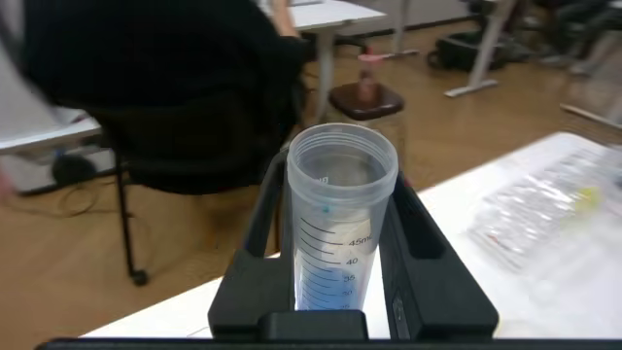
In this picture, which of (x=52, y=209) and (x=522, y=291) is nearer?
(x=522, y=291)

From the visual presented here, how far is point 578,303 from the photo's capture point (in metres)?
0.372

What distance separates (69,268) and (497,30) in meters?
2.802

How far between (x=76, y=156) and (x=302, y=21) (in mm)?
1286

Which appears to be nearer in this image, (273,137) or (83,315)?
(273,137)

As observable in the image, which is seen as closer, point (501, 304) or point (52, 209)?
point (501, 304)

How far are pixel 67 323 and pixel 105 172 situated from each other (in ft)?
2.761

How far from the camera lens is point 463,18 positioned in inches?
163.44

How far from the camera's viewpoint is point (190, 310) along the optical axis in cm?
36.7

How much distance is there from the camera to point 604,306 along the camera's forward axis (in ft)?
1.215

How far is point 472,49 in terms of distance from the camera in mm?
2579

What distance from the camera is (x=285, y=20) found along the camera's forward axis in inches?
37.68

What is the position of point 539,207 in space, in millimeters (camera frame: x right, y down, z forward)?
(331, 48, 439)

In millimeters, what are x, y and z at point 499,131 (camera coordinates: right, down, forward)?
(1266, -274, 2035)

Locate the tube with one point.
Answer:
[339, 228]

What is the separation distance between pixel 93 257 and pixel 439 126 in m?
2.042

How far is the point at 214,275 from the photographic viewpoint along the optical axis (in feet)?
3.966

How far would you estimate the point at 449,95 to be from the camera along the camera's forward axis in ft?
7.917
